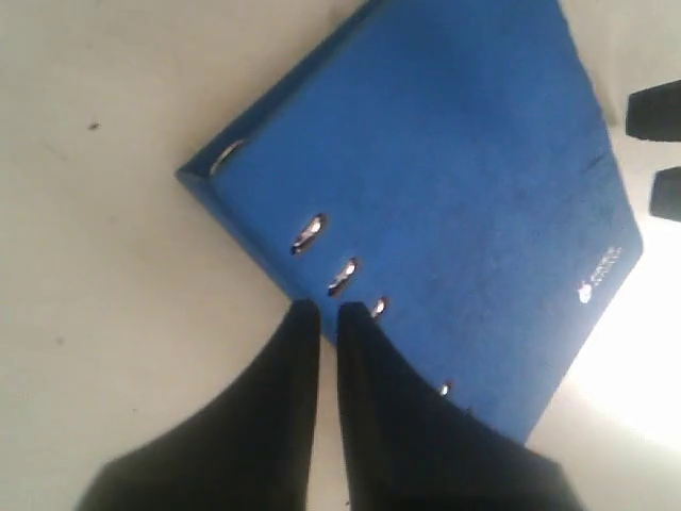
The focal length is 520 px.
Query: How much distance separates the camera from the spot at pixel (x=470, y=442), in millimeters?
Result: Approximately 66 millimeters.
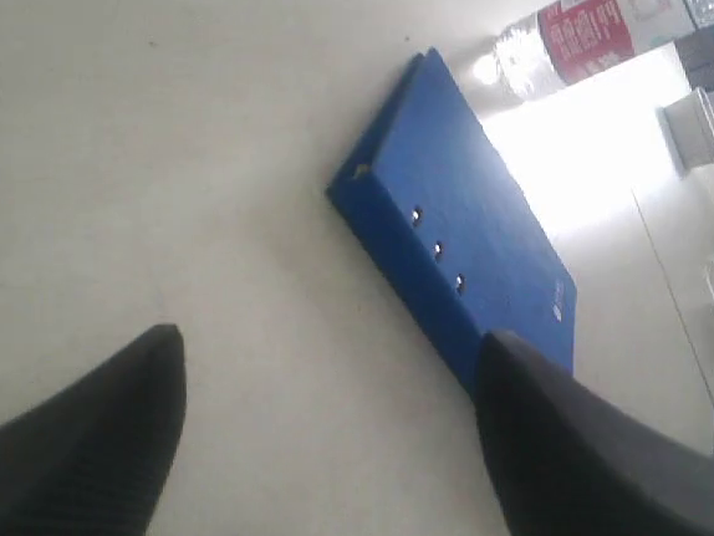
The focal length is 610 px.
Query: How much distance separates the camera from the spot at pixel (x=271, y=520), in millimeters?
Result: Approximately 185 millimeters.
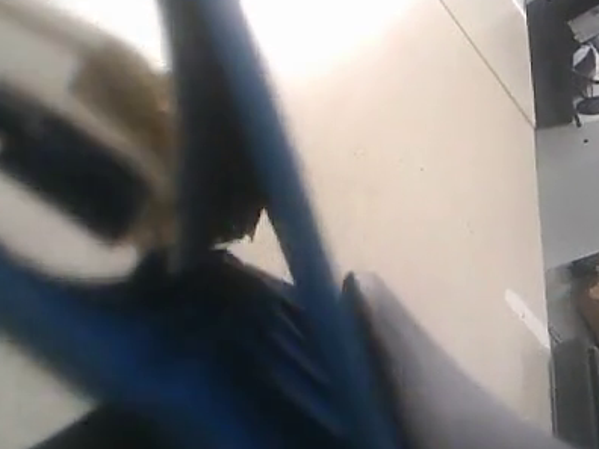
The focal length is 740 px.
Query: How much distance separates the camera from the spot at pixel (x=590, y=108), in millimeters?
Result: Approximately 1273 millimeters.
